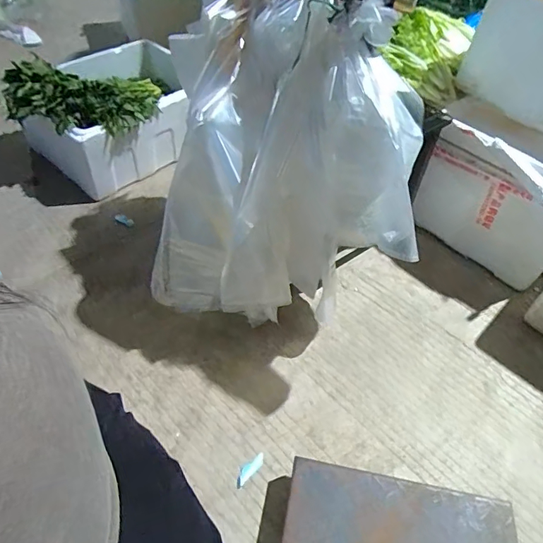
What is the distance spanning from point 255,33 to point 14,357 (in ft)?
2.71

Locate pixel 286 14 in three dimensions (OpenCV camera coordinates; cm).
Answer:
(2.6, -45.1, 76.7)

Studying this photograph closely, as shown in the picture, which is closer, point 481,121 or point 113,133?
point 481,121

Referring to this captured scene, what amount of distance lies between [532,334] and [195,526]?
106.6 centimetres

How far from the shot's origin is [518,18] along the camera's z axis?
1.07m

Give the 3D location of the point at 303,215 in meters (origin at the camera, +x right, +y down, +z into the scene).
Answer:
(0.065, -0.116, 0.897)

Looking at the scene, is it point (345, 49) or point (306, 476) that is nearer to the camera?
point (345, 49)

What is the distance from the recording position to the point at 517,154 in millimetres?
1111

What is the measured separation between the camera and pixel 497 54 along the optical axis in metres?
1.15

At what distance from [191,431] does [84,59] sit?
168.9 centimetres

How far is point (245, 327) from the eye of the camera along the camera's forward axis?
3.756 feet

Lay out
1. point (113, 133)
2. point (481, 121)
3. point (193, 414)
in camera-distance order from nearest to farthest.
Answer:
point (193, 414), point (481, 121), point (113, 133)

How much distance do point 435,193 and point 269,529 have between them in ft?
3.14

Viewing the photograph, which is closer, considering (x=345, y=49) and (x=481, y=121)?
(x=345, y=49)

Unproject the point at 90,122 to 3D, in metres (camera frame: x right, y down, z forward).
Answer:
(-0.586, -0.483, 1.414)

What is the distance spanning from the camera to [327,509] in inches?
30.70

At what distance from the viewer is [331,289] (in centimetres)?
104.0

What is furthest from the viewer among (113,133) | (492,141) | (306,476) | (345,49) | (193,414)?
(113,133)

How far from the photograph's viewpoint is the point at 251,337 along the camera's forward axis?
113.1cm

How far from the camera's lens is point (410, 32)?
48.48 inches

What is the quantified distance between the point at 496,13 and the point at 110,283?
1310mm

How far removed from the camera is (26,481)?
0.476ft

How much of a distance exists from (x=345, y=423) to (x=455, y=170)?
2.396 ft
